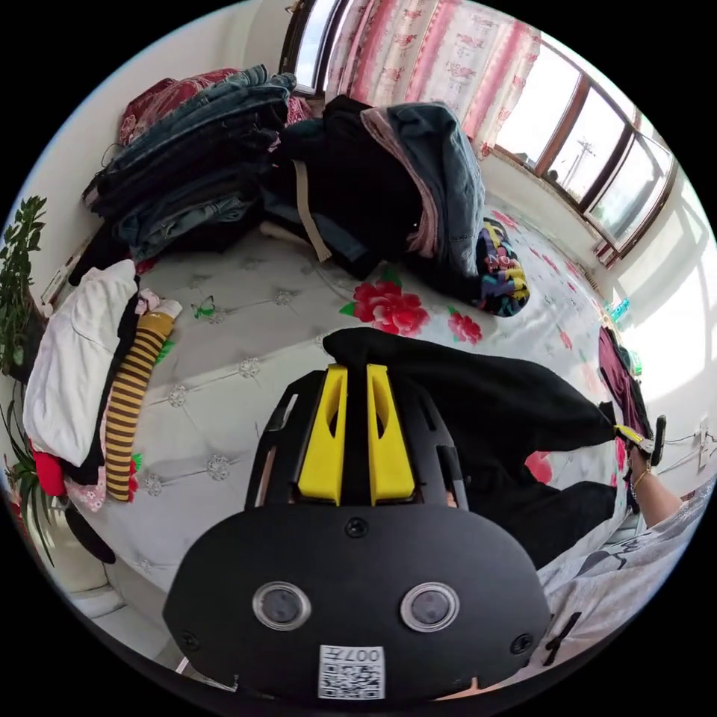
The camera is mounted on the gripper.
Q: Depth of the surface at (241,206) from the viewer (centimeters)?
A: 32.2 cm
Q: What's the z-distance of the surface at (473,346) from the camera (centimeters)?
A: 40.2 cm
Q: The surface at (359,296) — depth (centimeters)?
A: 40.0 cm
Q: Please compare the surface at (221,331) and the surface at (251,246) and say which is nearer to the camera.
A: the surface at (221,331)
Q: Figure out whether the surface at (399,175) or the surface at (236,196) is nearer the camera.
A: the surface at (399,175)
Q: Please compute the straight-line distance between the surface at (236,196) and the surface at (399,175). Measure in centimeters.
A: 32.5 cm
